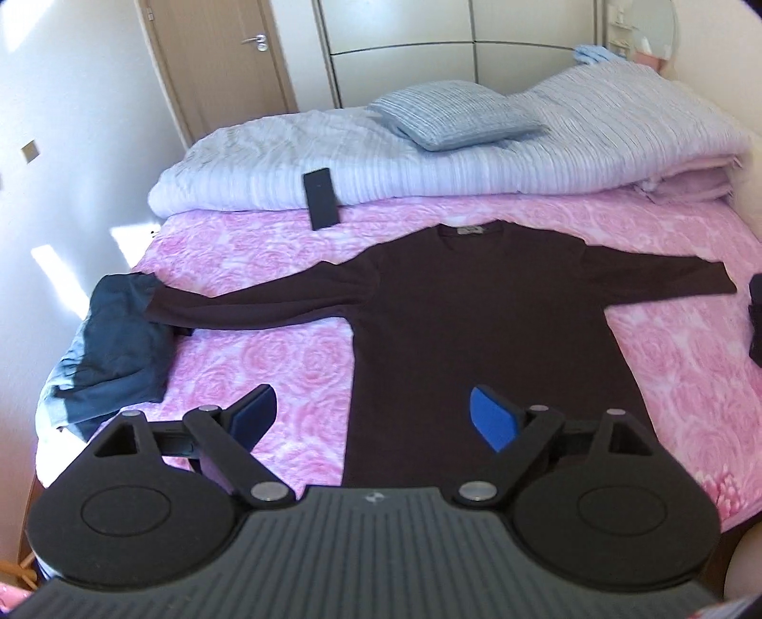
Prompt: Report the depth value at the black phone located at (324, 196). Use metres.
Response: 0.882 m

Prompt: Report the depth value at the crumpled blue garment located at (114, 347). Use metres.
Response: 0.646 m

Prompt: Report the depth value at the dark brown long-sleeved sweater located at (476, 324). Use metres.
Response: 0.620 m

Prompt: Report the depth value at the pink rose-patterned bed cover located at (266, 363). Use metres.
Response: 0.629 m

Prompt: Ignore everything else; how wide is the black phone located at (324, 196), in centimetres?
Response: 7.9 cm

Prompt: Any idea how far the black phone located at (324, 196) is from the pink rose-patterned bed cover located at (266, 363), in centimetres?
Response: 46.8 cm

